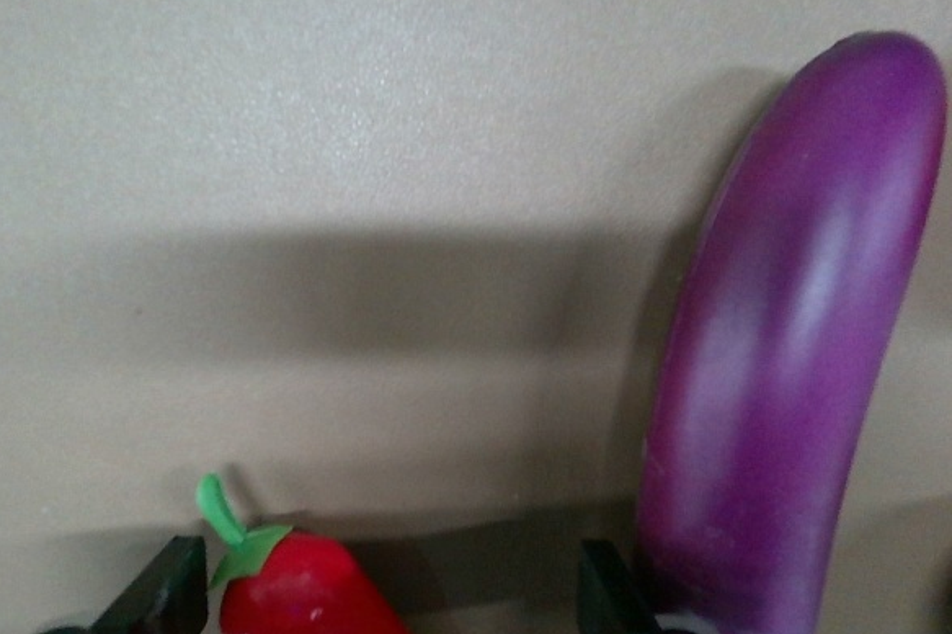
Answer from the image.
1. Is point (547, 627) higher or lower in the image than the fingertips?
In the image, point (547, 627) appears lower than the fingertips.
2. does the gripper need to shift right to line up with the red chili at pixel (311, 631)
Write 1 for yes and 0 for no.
0
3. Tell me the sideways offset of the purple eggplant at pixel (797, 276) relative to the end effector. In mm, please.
Approximately 76 mm to the right.
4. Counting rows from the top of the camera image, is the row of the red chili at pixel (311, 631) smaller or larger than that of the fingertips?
The row number is larger for the red chili at pixel (311, 631).
